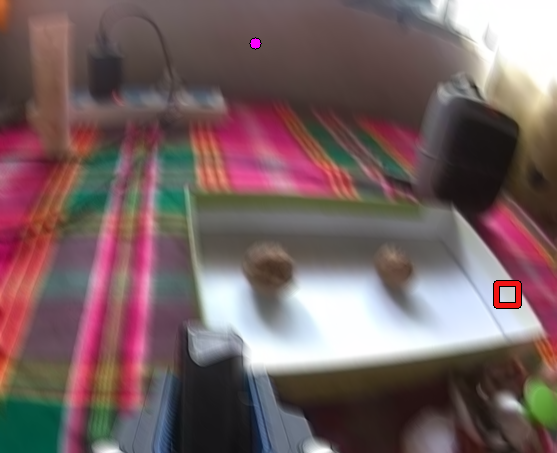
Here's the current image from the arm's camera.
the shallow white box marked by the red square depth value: 25.5 cm.
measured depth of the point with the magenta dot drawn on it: 56.4 cm.
